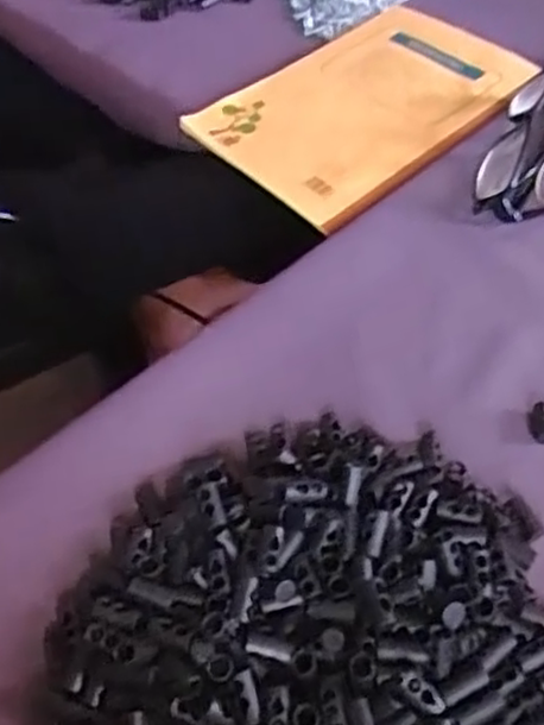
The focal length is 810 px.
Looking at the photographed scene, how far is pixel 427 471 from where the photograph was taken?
1.159 ft

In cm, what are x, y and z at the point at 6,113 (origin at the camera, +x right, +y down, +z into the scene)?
(-24.1, -22.7, 74.0)

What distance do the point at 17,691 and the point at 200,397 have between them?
0.14 meters

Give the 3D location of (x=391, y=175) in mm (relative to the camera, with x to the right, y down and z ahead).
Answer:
(74, -115, 495)

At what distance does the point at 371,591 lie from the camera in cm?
30.6

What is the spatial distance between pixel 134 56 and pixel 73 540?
16.43 inches

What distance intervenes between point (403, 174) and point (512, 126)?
0.235 ft

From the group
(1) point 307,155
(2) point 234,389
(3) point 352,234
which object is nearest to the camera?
(2) point 234,389

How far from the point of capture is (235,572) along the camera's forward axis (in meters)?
0.32

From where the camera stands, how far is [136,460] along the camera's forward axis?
0.38m

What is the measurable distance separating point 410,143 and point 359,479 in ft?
0.86

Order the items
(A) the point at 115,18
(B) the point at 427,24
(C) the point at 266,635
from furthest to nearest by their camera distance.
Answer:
(A) the point at 115,18, (B) the point at 427,24, (C) the point at 266,635

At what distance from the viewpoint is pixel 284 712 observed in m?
0.29

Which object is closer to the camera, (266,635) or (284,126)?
(266,635)

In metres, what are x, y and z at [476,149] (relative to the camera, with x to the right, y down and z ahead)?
(0.125, -0.130, 0.487)

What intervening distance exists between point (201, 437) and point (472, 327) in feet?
0.48

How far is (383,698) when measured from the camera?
292 mm

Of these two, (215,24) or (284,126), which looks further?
(215,24)

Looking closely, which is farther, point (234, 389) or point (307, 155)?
point (307, 155)

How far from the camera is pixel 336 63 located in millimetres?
582

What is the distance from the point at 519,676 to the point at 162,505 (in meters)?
0.16

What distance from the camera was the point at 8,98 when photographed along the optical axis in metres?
0.75

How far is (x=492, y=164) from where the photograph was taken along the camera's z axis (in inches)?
18.40
